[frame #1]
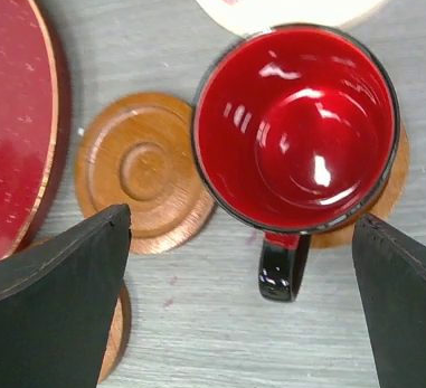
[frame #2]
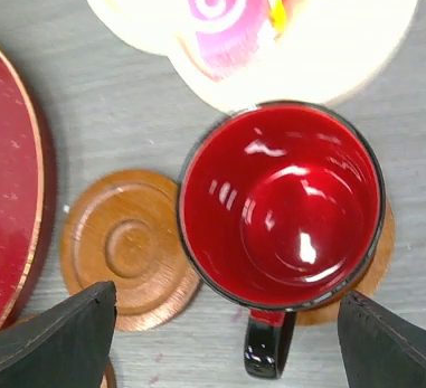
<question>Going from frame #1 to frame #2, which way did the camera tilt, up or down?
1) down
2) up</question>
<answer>2</answer>
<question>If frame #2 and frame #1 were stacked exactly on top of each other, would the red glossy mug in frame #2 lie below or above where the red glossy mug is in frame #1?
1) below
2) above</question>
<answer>1</answer>
